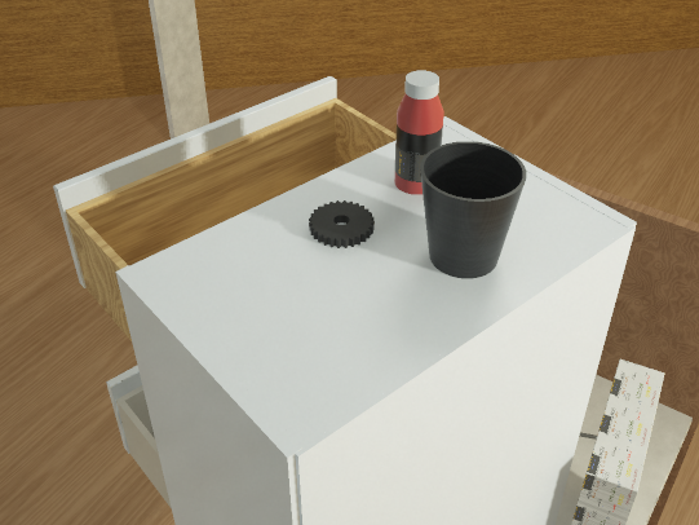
Compute the depth of the bottle seen at column 416, row 128 in camera coordinates.
a) 429 mm b) 732 mm
Answer: b)
How far off is the cup seen at column 467, row 221 from whoever took this picture?
a) 639 mm b) 1034 mm
Answer: a)
So how far is point column 116, row 224 from the box seen at column 609, row 485?
a) 1114 mm b) 610 mm
Answer: b)
